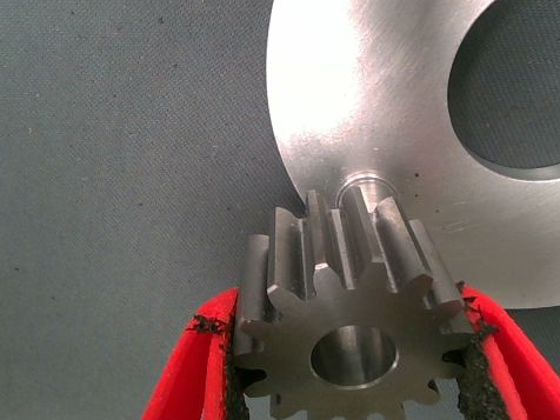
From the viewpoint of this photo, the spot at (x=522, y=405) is 2.6 inches away.
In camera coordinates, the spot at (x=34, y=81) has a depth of 4.9 inches.
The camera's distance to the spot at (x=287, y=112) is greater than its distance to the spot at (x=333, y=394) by 1.0 inches.
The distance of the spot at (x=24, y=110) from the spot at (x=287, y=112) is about 3.0 inches.
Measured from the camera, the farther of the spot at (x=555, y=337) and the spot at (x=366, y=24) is the spot at (x=555, y=337).
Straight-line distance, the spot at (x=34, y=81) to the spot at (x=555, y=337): 7.0 inches.
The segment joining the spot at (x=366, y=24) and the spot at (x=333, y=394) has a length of 3.1 inches.
